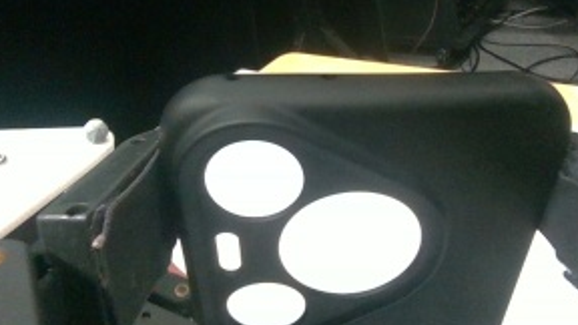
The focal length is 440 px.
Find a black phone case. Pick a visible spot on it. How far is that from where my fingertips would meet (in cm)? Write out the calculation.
Where the fingertips would meet: at (348, 152), depth ≈ 11.2 cm
Black phone case: at (362, 219), depth ≈ 8.2 cm
Ahead = object depth − fingertip depth = 8.2 − 11.2 = -3.0 cm
Right of the fingertips ≈ 0.0 cm
Down from the fingertips ≈ 1.1 cm
Straight-line distance = √(ahead² + right² + down²) = √((-3.0)² + 0.0² + 1.1²) = 3.2 cm
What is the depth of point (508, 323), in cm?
25.8
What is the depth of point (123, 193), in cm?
7.1
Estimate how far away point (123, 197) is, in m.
0.07
